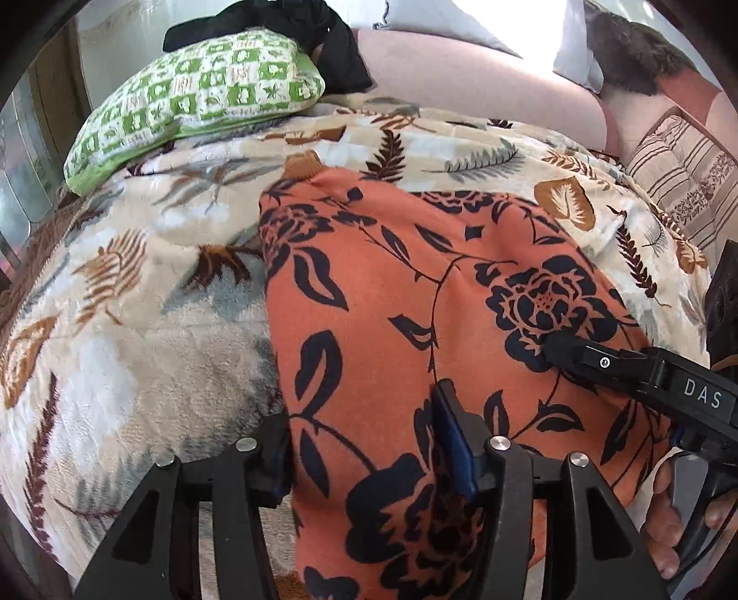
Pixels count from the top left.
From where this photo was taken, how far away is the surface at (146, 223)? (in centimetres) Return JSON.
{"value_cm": 23.4}
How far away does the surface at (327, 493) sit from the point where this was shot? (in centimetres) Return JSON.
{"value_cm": 6.9}
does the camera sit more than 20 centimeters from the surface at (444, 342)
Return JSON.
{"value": false}
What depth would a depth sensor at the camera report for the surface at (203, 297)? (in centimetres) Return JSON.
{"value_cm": 18.2}
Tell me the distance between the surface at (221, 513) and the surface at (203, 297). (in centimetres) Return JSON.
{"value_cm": 17.1}
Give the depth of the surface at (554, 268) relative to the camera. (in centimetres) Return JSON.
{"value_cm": 13.9}
